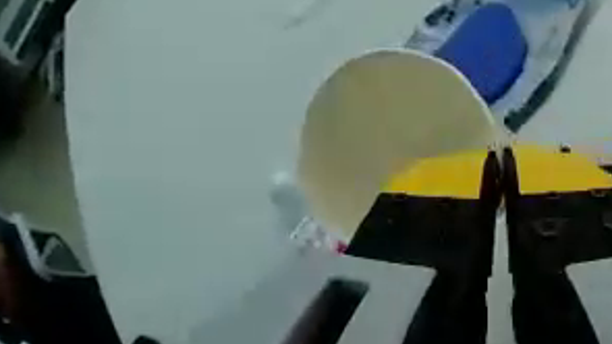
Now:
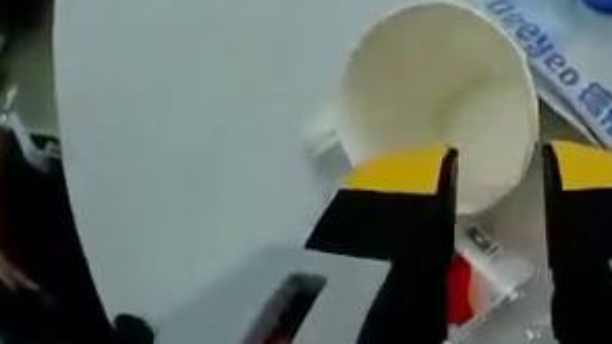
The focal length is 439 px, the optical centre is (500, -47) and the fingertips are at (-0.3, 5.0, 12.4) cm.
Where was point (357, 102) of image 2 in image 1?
[313, 154]
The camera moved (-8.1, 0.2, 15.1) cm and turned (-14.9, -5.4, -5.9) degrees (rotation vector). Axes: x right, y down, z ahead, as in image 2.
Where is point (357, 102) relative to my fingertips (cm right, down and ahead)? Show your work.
Match in image 1: (313, 154)
Lens distortion: too large to triangulate
Depth by eye ≈ 14.5 cm
Right of the camera ≈ -5.1 cm
Down from the camera ≈ 5.3 cm
Offset = (right, down, depth) - fingertips = (-5.1, 5.3, 14.5) - (-0.3, 5.0, 12.4) = (-4.8, 0.3, 2.1) cm
Between the fingers? no
